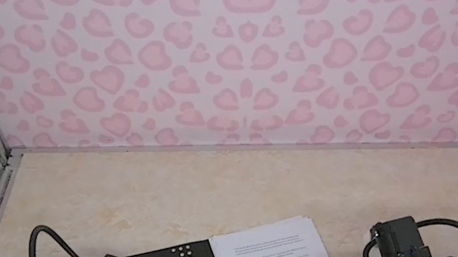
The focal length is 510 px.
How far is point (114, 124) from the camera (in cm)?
121.3
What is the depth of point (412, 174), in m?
1.202
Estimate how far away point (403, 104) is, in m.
1.179
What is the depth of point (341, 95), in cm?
116.0
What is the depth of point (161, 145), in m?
1.266
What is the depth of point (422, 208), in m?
1.128
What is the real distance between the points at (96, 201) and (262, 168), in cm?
38.8
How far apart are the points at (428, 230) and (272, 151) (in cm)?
39.1
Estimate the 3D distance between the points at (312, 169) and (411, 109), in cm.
26.7
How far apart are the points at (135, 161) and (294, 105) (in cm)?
39.8
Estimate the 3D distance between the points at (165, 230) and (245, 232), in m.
0.170
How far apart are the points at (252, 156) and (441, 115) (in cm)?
45.5
